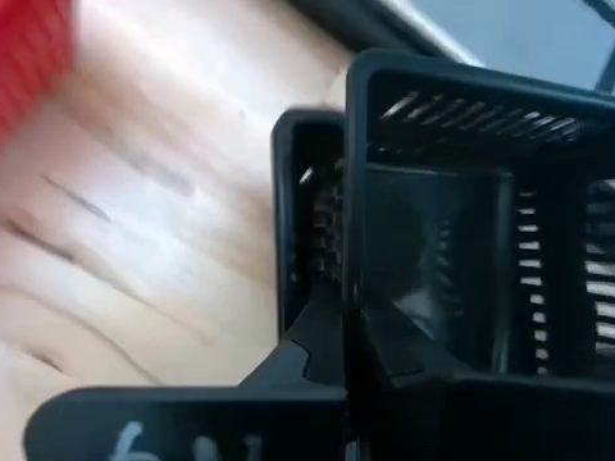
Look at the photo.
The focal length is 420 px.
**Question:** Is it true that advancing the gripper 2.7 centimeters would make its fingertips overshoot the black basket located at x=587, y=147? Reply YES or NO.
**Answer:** NO

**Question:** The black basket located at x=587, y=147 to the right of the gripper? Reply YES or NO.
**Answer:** YES

